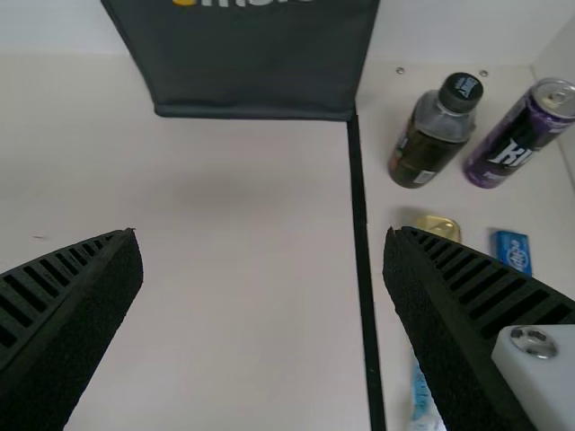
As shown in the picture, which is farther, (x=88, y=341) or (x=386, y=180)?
(x=386, y=180)

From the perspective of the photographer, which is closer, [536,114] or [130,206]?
[536,114]

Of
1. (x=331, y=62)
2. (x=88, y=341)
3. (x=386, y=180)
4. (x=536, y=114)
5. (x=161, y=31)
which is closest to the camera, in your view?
(x=88, y=341)

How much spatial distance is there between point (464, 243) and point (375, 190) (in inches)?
5.39

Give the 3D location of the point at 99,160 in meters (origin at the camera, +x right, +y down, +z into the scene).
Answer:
(-0.270, -0.078, 0.501)

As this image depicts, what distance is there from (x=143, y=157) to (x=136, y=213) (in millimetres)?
88

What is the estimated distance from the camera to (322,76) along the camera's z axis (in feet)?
1.540

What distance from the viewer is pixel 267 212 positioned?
47.6cm

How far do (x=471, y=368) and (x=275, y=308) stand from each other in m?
0.376

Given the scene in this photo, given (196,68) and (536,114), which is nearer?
(536,114)

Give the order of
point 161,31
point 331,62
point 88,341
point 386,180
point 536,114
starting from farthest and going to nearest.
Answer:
point 386,180
point 331,62
point 161,31
point 536,114
point 88,341

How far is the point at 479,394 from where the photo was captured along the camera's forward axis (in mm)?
59

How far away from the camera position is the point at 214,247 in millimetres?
454

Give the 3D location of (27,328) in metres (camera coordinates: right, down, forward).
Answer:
(-0.052, 0.022, 0.069)

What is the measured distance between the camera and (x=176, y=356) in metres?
0.400

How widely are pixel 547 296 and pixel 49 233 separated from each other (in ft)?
1.729

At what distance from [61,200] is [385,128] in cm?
47.4

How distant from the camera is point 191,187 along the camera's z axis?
488 mm

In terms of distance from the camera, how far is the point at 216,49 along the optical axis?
432mm

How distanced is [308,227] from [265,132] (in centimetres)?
16.4

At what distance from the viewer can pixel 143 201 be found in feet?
1.566

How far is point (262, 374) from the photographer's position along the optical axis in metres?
0.395

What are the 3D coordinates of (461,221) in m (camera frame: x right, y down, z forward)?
(0.235, 0.008, 0.478)
